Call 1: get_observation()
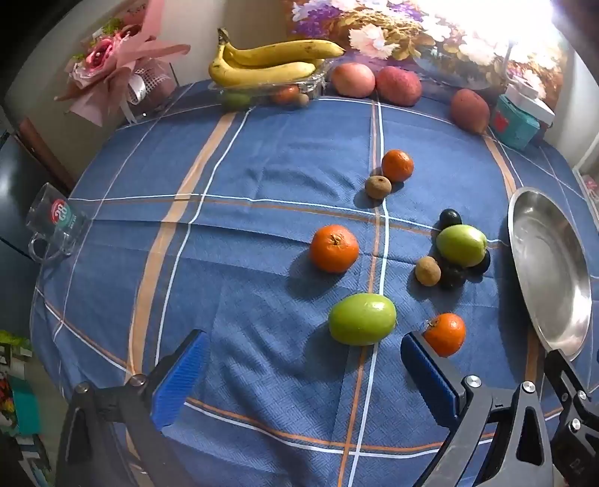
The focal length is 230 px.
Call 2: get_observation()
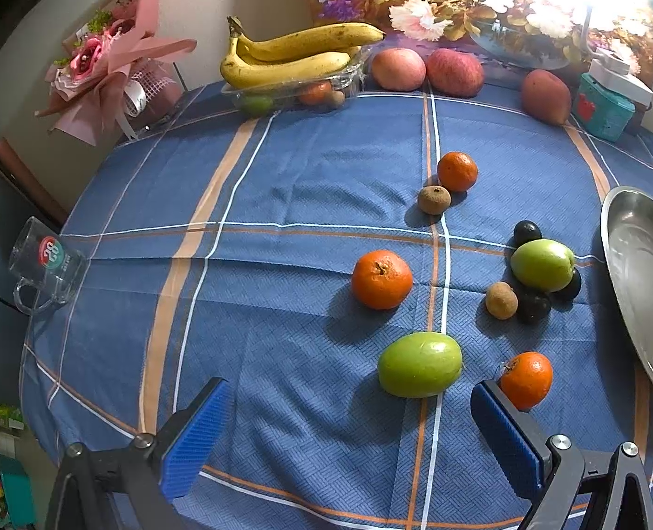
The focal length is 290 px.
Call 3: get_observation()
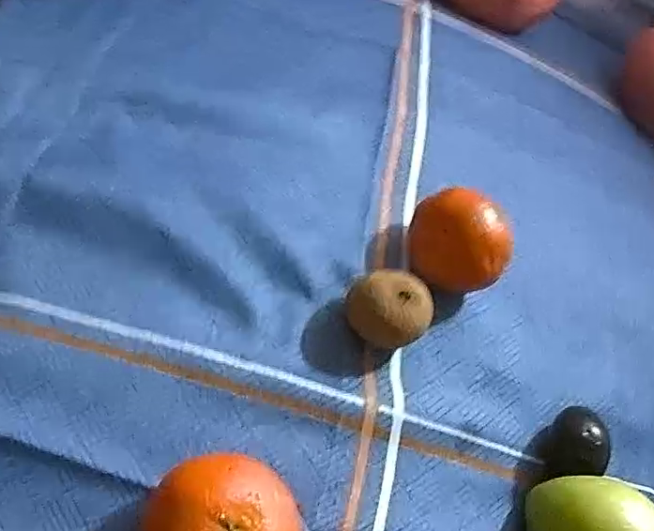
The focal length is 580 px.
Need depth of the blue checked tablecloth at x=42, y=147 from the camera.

18 cm

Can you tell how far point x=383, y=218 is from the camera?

21 cm

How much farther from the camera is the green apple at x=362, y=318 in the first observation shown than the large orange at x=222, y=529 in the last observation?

3 cm

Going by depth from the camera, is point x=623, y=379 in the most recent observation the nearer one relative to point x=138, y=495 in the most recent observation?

No

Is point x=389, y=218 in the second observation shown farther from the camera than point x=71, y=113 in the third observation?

Yes

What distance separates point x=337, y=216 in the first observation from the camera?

22 cm

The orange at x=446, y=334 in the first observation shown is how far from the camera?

14 cm

